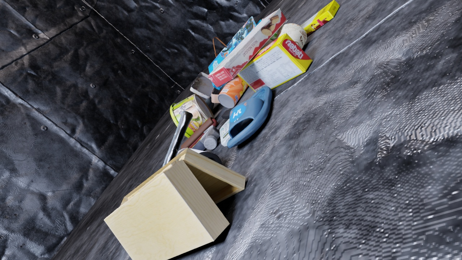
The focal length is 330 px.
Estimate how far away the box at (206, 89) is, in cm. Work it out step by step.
Endpoints: (190, 88), (219, 102)
Physical size ≈ 12.0 cm
Size in the image = sqrt((219 - 190)^2 + (102 - 88)^2) = 32 px
Depth = focal length * physical size / size in the image = 330 * 12.0 / 32 = 123.8 cm
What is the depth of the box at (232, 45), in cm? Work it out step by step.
Endpoints: (251, 16), (212, 86)
Physical size ≈ 24.7 cm
Size in the image = sqrt((251 - 212)^2 + (86 - 16)^2) = 80 px
Depth = focal length * physical size / size in the image = 330 * 24.7 / 80 = 101.9 cm
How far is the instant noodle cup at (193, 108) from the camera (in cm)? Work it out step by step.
Endpoints: (175, 125), (204, 101)
Physical size ≈ 12.7 cm
Size in the image = sqrt((204 - 175)^2 + (125 - 101)^2) = 38 px
Depth = focal length * physical size / size in the image = 330 * 12.7 / 38 = 110.3 cm
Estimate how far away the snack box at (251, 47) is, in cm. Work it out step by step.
Endpoints: (282, 12), (213, 83)
Physical size ≈ 24.9 cm
Size in the image = sqrt((282 - 213)^2 + (83 - 12)^2) = 99 px
Depth = focal length * physical size / size in the image = 330 * 24.9 / 99 = 83.0 cm
